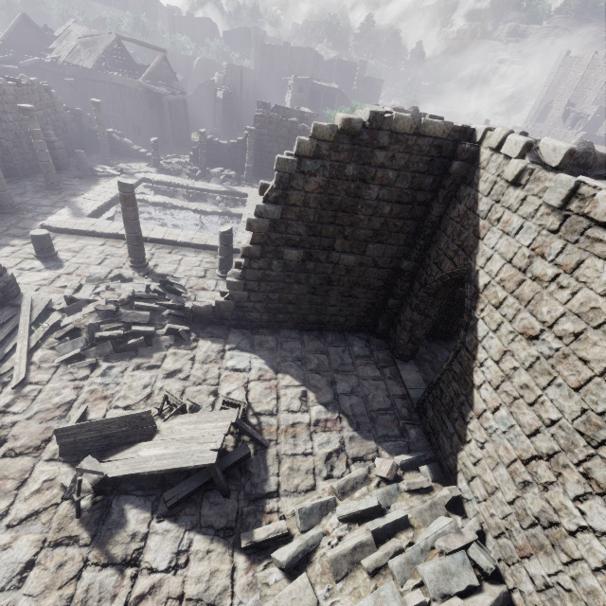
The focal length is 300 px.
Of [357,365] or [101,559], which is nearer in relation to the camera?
[101,559]

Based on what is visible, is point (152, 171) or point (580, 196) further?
point (152, 171)

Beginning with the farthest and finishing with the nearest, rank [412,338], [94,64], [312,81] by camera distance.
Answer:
[312,81], [94,64], [412,338]

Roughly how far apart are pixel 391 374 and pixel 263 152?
22.2 m

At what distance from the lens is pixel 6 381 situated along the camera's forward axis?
7492mm

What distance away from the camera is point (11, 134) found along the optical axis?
663 inches

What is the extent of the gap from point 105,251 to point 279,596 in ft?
43.4

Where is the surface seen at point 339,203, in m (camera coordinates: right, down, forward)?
(0.99, -2.72, 8.26)

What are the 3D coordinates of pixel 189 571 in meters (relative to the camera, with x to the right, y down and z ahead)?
(-1.99, 4.72, 5.32)

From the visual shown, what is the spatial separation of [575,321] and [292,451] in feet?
20.2

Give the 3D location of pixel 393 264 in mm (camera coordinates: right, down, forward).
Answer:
(2854, -1210, 9562)

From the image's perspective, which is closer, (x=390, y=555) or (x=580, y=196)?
(x=580, y=196)

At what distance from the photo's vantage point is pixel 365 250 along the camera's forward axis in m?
9.20

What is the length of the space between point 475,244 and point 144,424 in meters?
8.53

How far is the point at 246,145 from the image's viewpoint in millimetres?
24797

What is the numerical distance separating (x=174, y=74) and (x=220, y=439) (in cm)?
4075

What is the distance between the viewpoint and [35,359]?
8.12m

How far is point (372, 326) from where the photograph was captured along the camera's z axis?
36.7ft

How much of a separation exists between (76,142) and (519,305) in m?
29.6

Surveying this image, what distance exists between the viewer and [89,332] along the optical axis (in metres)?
8.61

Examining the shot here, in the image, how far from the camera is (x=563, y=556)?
4512 millimetres

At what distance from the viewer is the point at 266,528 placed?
5.78m

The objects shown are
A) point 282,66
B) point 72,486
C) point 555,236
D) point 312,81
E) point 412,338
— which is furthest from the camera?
point 282,66
